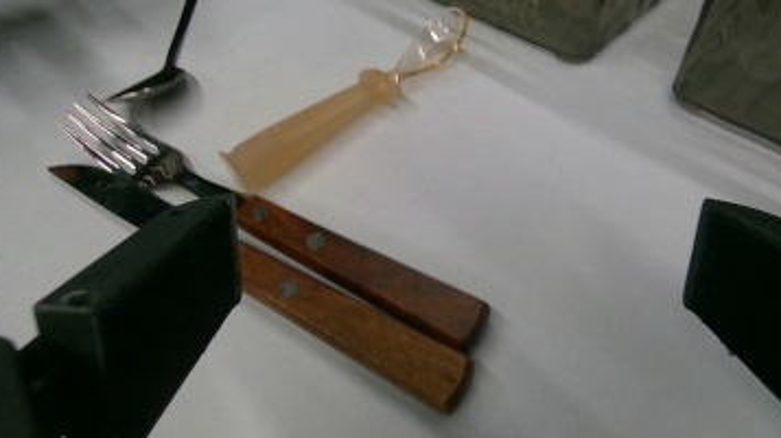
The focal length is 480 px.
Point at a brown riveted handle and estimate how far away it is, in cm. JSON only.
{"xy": [427, 303], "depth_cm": 14.0}
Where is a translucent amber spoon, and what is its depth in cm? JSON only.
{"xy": [276, 147], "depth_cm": 18.9}
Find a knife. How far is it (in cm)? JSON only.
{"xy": [414, 362], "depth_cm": 12.9}
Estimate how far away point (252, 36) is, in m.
0.267
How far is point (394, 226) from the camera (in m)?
0.170
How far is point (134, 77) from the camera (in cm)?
25.6
